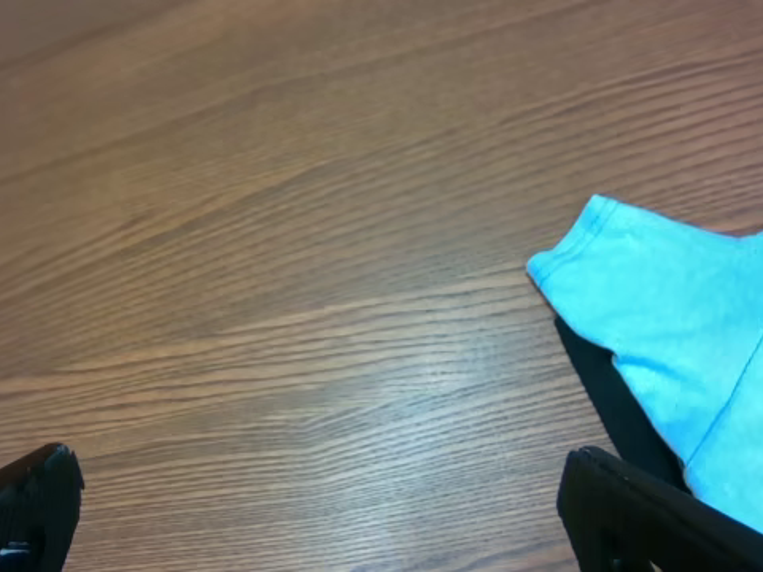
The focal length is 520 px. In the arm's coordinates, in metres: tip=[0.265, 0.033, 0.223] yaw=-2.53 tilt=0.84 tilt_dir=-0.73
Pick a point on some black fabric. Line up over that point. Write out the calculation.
Black fabric: at (639, 445)
Spot straight below the gripper: (415, 485)
Gap right in the picture ≈ 0.125 m
Gap up in the picture ≈ 0.021 m
Picture right, in the arm's axes = (cos(yaw), sin(yaw)) = (cos(-2.53), sin(-2.53)) = (-0.819, -0.574)
Picture up, in the arm's axes = (-sin(yaw), cos(yaw)) = (0.574, -0.819)
Move = gap right · picture right + gap up · picture up = 0.125 · (-0.819, -0.574) + 0.021 · (0.574, -0.819) = (-0.090, -0.089) m
New position = tip + move = (0.265, 0.033) + (-0.090, -0.089) = (0.175, -0.056) m
Distance to move = √((-0.090)² + (-0.089)²) = 0.127 m
Lined up to begin with (within 0.02 m)? 0.127 ≥ 0.02, so no
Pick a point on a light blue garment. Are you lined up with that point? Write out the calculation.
Light blue garment: at (703, 302)
Spot straight below the gripper: (415, 485)
Gap right in the picture ≈ 0.170 m
Gap up in the picture ≈ 0.098 m
Picture right, in the arm's axes = (cos(yaw), sin(yaw)) = (cos(-2.53), sin(-2.53)) = (-0.819, -0.574)
Picture up, in the arm's axes = (-sin(yaw), cos(yaw)) = (0.574, -0.819)
Move = gap right · picture right + gap up · picture up = 0.170 · (-0.819, -0.574) + 0.098 · (0.574, -0.819) = (-0.083, -0.178) m
New position = tip + move = (0.265, 0.033) + (-0.083, -0.178) = (0.182, -0.145) m
Distance to move = √((-0.083)² + (-0.178)²) = 0.196 m
Lined up (within 0.02 m)? 0.196 ≥ 0.02, so no
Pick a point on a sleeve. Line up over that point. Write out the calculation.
Sleeve: at (665, 288)
Spot straight below the gripper: (415, 485)
Gap right in the picture ≈ 0.153 m
Gap up in the picture ≈ 0.109 m
Picture right, in the arm's axes = (cos(yaw), sin(yaw)) = (cos(-2.53), sin(-2.53)) = (-0.819, -0.574)
Picture up, in the arm's axes = (-sin(yaw), cos(yaw)) = (0.574, -0.819)
Move = gap right · picture right + gap up · picture up = 0.153 · (-0.819, -0.574) + 0.109 · (0.574, -0.819) = (-0.063, -0.177) m
New position = tip + move = (0.265, 0.033) + (-0.063, -0.177) = (0.202, -0.144) m
Distance to move = √((-0.063)² + (-0.177)²) = 0.188 m
Lined up to begin with (within 0.02 m)? 0.188 ≥ 0.02, so no
